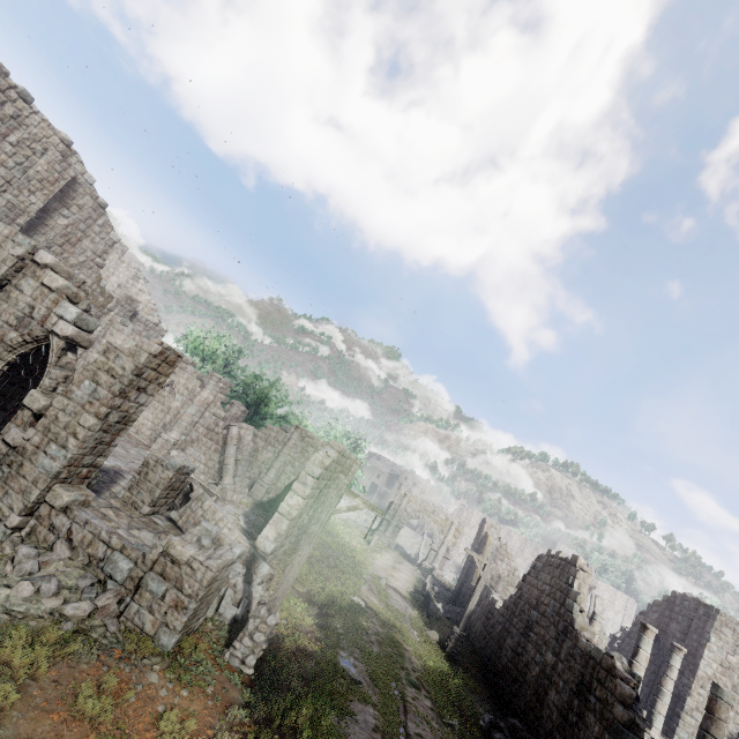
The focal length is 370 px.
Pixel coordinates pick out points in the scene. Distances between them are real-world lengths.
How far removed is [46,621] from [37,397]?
5.63m

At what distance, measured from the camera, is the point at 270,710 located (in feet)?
25.6

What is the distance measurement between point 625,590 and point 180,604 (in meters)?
94.8

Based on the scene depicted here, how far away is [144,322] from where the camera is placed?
2964 cm

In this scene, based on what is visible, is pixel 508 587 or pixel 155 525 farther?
pixel 508 587

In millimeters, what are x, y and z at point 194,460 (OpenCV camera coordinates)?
(-11044, 5723, 23328)

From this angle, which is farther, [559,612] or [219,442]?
[219,442]

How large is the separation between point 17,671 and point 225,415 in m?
19.1

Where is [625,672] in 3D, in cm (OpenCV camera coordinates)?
(775, 919, 1120)

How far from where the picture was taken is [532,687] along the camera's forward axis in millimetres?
14344

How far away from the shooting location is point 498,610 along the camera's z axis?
2053cm

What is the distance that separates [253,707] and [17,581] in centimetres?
539

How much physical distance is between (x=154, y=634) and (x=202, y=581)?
4.49 feet

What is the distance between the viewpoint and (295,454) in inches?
1110

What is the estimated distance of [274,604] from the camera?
920 centimetres

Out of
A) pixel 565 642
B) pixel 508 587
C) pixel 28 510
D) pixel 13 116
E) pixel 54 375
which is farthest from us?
pixel 508 587

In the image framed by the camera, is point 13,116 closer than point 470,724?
No

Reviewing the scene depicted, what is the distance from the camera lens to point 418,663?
14.5 m

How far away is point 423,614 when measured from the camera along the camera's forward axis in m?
22.0

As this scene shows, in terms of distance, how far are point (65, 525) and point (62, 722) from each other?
4.67 m

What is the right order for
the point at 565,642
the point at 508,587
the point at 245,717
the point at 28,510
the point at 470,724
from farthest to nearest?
the point at 508,587
the point at 565,642
the point at 470,724
the point at 28,510
the point at 245,717

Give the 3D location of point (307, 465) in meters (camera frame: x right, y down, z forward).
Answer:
(-2.67, 4.17, 15.98)

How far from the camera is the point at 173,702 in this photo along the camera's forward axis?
6.83m
